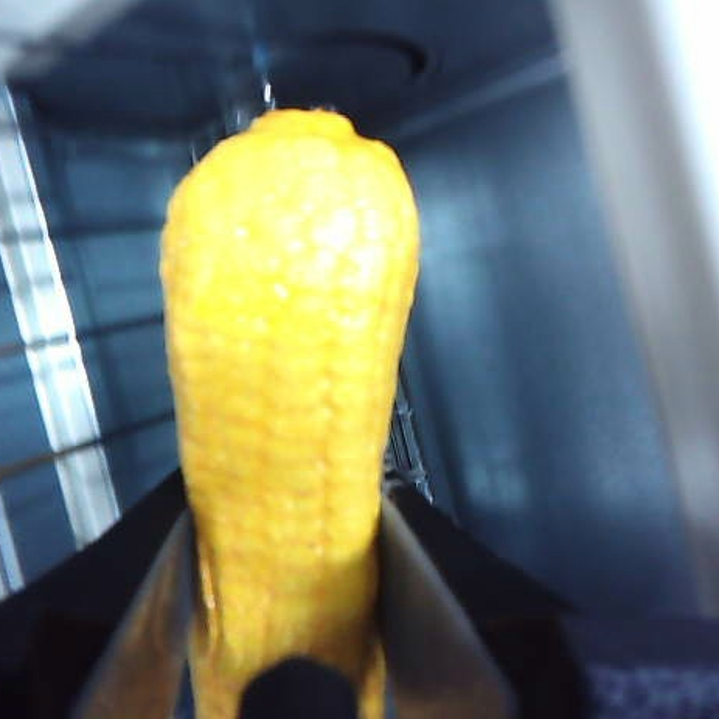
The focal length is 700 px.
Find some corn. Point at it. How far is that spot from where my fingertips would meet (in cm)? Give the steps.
Where the fingertips would meet: at (286, 479), depth ≈ 13.4 cm
Corn: at (291, 244), depth ≈ 8.7 cm
Forward = object depth - fingertip depth = 8.7 - 13.4 = -4.7 cm
Right of the fingertips ≈ 0.1 cm
Down from the fingertips ≈ -3.8 cm
Straight-line distance = sqrt(forward^2 + right^2 + down^2) = sqrt((-4.7)^2 + 0.1^2 + (-3.8)^2) = 6.0 cm
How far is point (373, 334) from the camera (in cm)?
9.3
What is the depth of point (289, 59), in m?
0.212
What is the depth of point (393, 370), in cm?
10.0
